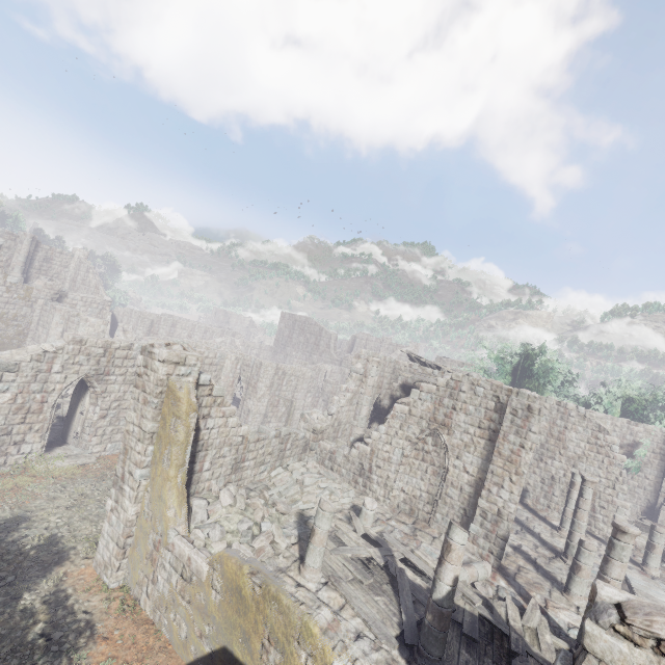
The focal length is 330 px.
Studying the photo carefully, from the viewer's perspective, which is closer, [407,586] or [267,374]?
[407,586]

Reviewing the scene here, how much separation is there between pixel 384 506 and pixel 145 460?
10813mm

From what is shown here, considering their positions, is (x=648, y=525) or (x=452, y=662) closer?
(x=452, y=662)

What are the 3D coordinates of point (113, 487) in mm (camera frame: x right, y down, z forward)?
(-6984, 4960, 10617)

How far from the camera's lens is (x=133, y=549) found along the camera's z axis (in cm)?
1009

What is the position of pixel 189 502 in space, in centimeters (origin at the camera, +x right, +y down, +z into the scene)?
(-513, 610, 1193)

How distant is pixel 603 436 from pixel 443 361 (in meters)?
23.8

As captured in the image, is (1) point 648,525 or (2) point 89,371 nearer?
(2) point 89,371

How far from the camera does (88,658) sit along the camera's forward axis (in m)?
7.92

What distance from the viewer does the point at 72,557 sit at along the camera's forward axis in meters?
10.8

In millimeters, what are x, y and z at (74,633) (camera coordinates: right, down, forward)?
(-6522, 7598, 8398)

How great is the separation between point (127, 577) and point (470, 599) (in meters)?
10.5

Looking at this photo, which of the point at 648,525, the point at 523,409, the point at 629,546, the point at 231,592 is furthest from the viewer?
the point at 648,525

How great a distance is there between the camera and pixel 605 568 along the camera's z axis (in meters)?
9.26

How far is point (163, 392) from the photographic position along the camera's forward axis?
33.6ft

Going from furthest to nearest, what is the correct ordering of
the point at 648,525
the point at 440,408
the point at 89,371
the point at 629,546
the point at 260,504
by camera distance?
the point at 648,525
the point at 89,371
the point at 440,408
the point at 260,504
the point at 629,546

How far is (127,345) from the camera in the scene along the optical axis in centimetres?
1812

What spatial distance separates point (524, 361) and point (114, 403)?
116 feet

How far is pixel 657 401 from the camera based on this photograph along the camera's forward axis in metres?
28.3

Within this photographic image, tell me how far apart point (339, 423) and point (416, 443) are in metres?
6.07

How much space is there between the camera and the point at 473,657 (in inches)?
327

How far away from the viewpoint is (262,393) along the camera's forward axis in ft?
89.9

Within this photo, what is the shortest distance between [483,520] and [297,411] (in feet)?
66.1
